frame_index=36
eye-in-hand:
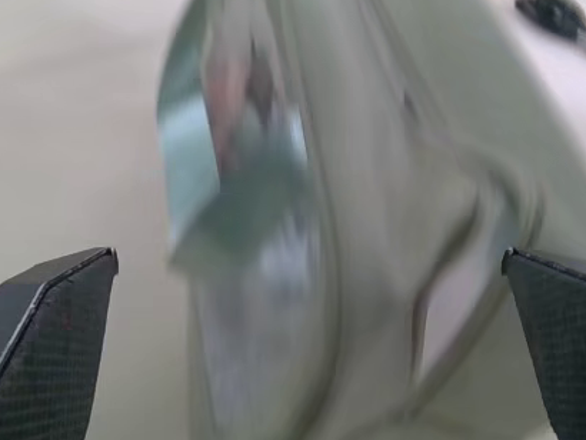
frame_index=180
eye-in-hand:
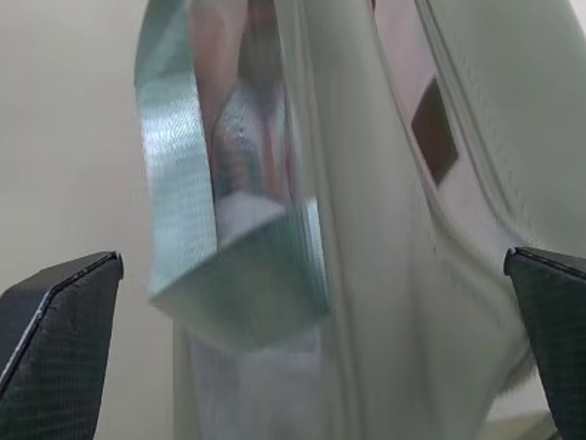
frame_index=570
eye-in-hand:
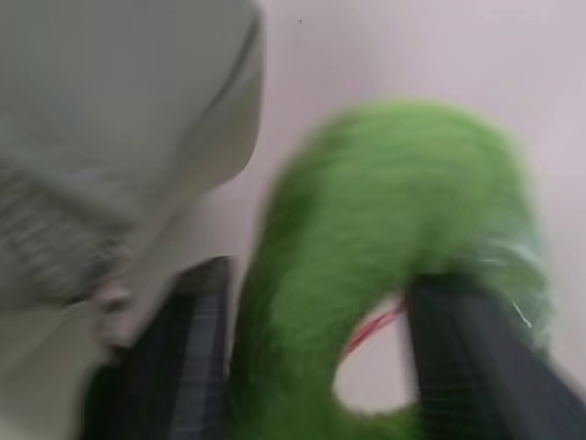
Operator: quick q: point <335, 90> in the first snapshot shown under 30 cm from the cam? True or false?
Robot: True.
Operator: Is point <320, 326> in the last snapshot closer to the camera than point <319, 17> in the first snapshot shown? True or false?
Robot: True.
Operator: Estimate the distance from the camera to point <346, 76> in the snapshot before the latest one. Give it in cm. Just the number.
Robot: 10.2
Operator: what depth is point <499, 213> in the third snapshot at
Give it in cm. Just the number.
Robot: 9.0
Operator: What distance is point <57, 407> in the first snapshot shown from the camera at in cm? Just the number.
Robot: 7.1
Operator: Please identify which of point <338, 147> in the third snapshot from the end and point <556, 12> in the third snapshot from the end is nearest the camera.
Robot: point <338, 147> in the third snapshot from the end
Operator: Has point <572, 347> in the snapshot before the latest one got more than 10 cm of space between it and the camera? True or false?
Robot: False.
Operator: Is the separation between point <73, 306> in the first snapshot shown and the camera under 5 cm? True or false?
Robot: False.
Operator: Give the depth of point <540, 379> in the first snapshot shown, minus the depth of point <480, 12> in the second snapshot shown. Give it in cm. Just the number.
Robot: -3.9
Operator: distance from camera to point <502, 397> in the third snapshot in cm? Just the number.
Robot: 6.3
